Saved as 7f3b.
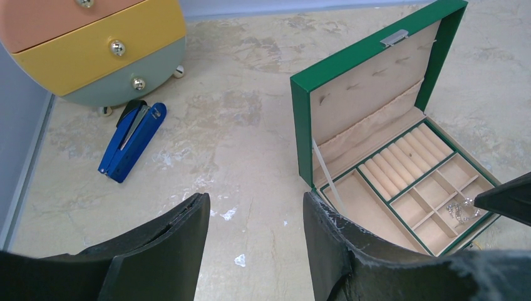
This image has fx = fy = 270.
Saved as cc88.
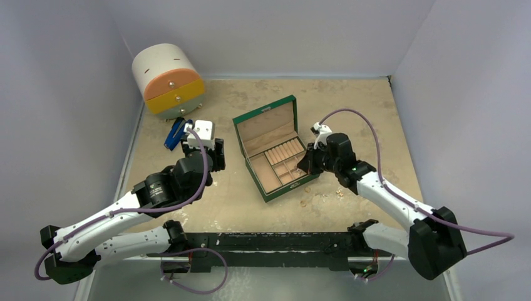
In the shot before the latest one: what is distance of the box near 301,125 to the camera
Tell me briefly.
Roughly 0.29 m.

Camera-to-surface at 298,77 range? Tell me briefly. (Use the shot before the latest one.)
It's 0.26 m away.

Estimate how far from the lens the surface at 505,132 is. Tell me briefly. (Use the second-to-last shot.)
I'd say 0.48 m.

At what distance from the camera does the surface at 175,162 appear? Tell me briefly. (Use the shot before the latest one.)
The surface at 175,162 sits about 0.46 m away.

